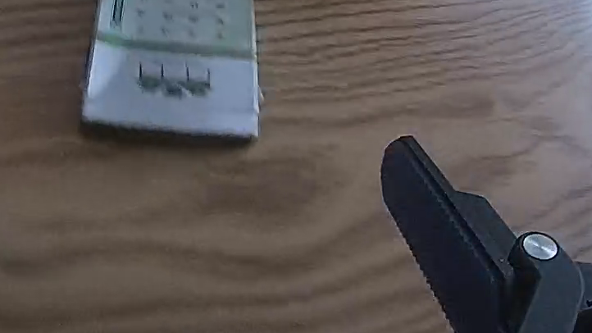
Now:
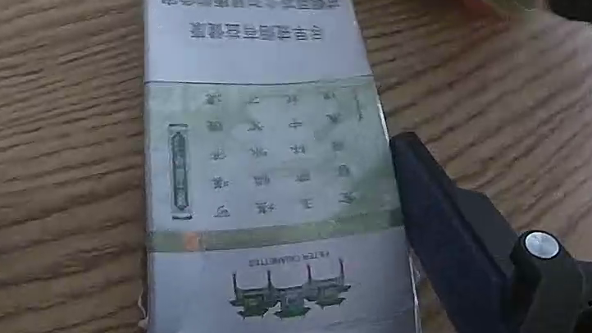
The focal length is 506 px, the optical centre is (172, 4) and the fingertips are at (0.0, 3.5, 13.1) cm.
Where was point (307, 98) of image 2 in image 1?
out of view
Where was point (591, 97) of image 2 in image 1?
[421, 40]
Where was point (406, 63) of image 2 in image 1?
out of view
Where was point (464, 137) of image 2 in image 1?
[299, 29]
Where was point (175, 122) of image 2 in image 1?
out of view
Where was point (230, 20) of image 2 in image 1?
out of view
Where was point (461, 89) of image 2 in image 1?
[305, 1]
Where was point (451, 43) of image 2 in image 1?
out of view
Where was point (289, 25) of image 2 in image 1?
out of view
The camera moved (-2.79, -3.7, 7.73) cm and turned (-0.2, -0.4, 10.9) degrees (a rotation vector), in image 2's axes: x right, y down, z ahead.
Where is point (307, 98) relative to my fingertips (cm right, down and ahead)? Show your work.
Match in image 1: out of view, so can't triangulate
Depth by eye: about 11.7 cm
Right of the camera: about 3.3 cm
Down from the camera: about 2.3 cm
Offset = (right, down, depth) - fingertips = (3.3, 2.3, 11.7) - (0.0, 3.5, 13.1) = (3.3, -1.2, -1.4) cm
If I closed now, would that point be between the fingertips? maybe
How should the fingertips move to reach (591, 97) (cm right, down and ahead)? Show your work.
Match in image 1: (421, 40)
Lens distortion: too large to triangulate
Depth by eye: about 12.3 cm
Right of the camera: about 14.0 cm
Down from the camera: about 3.1 cm
Offset = (right, down, depth) - fingertips = (14.0, 3.1, 12.3) - (0.0, 3.5, 13.1) = (14.0, -0.4, -0.8) cm
If I closed now, would that point be between the fingertips? no
